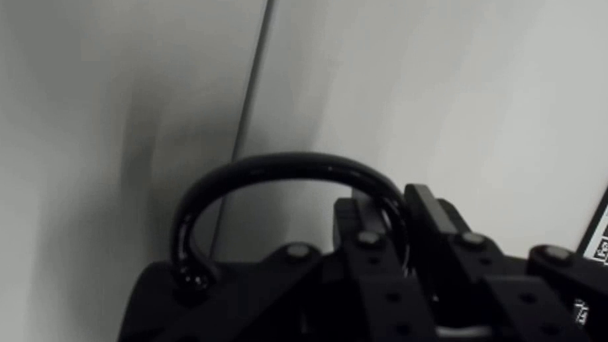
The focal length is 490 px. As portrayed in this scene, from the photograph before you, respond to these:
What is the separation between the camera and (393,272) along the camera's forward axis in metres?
0.114

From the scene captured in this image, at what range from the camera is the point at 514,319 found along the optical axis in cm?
9.3

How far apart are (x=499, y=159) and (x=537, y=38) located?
0.074m

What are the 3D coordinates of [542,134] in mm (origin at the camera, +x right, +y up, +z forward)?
(154, 23, 315)

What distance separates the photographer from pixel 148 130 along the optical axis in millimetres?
181

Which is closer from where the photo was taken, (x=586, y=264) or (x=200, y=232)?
(x=586, y=264)

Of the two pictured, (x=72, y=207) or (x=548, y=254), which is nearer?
(x=548, y=254)

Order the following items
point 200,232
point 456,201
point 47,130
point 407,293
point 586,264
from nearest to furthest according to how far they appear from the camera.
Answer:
point 407,293
point 586,264
point 47,130
point 200,232
point 456,201

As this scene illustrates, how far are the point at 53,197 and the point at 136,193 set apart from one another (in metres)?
0.028

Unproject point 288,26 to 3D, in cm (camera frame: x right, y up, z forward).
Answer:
(-0.6, 5.8, 19.5)

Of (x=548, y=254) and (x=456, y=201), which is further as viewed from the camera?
(x=456, y=201)

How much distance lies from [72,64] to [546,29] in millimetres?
251

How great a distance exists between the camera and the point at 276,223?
22.9 centimetres

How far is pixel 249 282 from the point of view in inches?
4.29

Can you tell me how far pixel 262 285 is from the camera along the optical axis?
4.25 inches

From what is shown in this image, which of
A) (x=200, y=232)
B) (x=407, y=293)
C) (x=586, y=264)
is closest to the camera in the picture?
(x=407, y=293)

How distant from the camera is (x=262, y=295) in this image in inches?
4.13

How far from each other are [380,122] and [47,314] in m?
0.166

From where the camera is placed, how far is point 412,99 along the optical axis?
0.803ft

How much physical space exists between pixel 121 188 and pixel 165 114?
0.033 m

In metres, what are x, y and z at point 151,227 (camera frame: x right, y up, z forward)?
(-0.061, -0.022, 0.195)

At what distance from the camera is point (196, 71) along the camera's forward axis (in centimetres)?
18.2

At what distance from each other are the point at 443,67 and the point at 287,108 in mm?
91
